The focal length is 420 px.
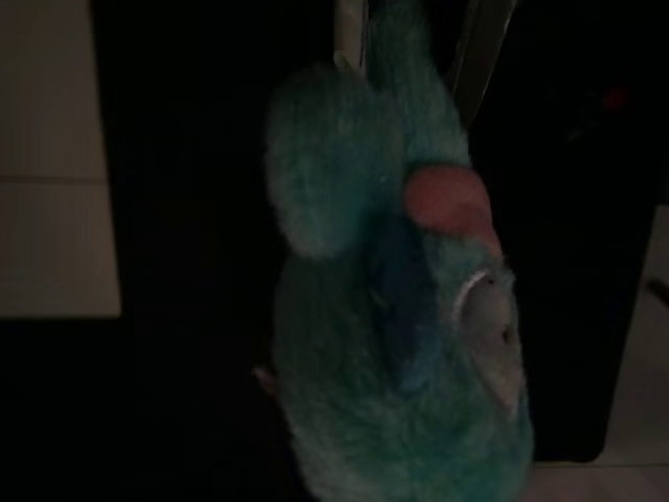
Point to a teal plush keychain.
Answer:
(401,313)

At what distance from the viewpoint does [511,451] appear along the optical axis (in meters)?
0.109

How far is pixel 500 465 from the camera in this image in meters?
0.103
